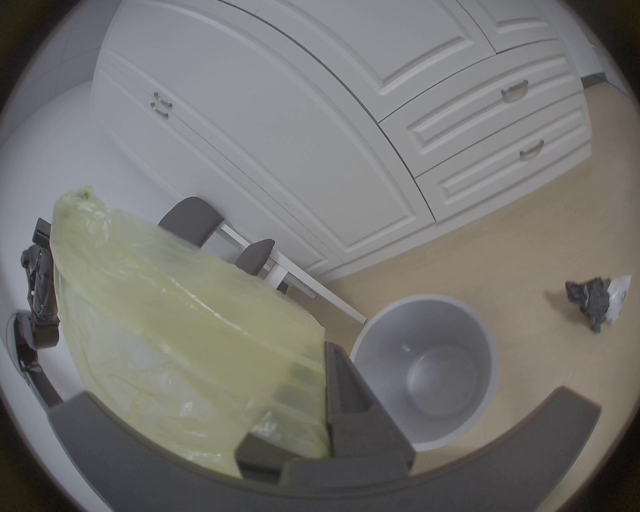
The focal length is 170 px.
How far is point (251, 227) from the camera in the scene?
0.698m

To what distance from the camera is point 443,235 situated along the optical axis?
0.548 m

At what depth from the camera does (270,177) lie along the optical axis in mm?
515

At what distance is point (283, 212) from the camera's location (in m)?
0.613

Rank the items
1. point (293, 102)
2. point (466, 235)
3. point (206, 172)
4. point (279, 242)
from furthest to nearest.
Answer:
point (279, 242) → point (206, 172) → point (466, 235) → point (293, 102)

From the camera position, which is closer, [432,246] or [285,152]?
[285,152]

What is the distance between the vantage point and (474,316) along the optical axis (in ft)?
0.567

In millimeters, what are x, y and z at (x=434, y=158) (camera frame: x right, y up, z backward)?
(305, 264, -369)

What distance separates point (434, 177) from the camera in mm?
407

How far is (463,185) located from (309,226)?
1.744 feet

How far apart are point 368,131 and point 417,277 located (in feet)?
1.553

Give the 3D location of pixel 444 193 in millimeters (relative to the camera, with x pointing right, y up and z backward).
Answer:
(373, 192, -431)

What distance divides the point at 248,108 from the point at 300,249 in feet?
1.799

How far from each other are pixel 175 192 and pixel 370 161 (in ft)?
2.713

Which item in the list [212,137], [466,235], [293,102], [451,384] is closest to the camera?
[451,384]

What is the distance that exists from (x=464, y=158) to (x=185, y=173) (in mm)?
955

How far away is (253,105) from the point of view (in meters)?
0.353

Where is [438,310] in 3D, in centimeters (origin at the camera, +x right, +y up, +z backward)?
(19.4, -8.8, -24.3)

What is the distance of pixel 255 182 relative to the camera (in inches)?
21.08

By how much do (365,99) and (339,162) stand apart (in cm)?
17.9

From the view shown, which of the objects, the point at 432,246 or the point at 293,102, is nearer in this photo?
the point at 293,102

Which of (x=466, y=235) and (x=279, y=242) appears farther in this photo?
(x=279, y=242)

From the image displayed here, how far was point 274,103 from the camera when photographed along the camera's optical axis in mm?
346
